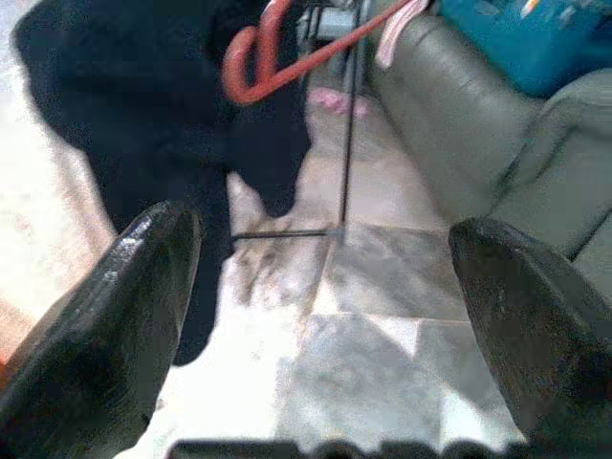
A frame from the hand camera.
**At what distance from the camera does the spot at (105,427) appear, in centimetres? Roughly is fine.**
6 centimetres

**For this image, determine the depth of the spot at (148,276). (in centimetres) Roughly is fine.**
7 centimetres

**How far is the spot at (105,427) from the spot at (134,312), in centimetres? Roughly is fine.**
2 centimetres

**Compared with the spot at (105,266), is the spot at (260,408) closer to the camera?**
no

**Looking at this photo, what's the depth of the spot at (355,393), in centimetres? Roughly is fine.**
79 centimetres

**Is the spot at (356,305) nearer the camera than the spot at (134,312), or is it the reverse?**
the spot at (134,312)

**Say how far the spot at (260,408) is from the spot at (355,393). (in centimetres) Roughly is fine.**
19 centimetres

